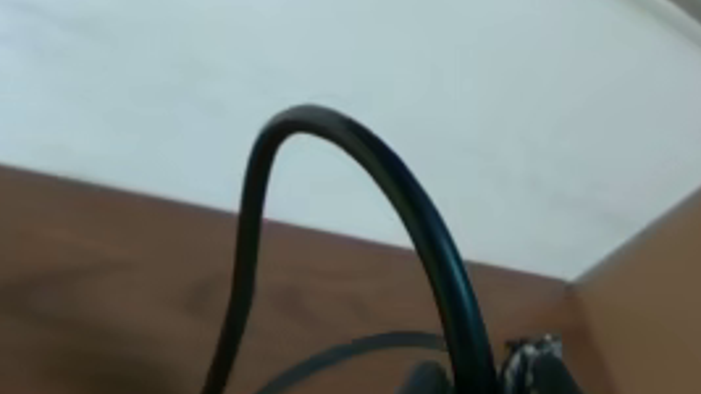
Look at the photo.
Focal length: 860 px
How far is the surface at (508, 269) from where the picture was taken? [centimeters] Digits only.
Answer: 101
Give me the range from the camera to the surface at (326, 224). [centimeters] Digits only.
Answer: 83
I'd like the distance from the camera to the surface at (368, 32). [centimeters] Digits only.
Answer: 62
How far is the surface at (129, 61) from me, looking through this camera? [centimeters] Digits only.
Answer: 59
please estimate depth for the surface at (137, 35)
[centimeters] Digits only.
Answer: 57
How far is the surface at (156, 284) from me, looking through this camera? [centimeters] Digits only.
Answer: 67
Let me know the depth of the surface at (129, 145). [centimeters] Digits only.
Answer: 66
